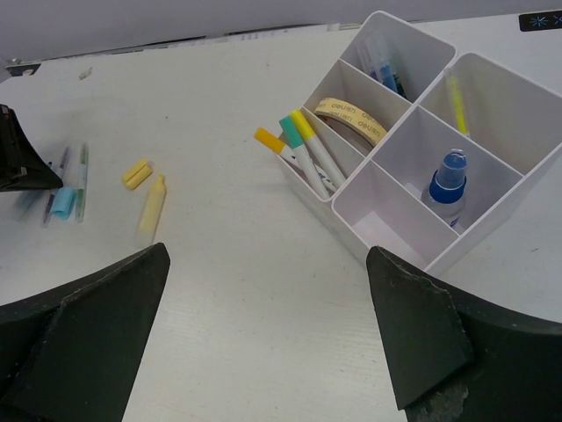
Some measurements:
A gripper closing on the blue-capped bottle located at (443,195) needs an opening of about 1 inch.
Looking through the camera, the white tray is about 11 inches away.
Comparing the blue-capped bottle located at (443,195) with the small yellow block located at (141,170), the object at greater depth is the small yellow block.
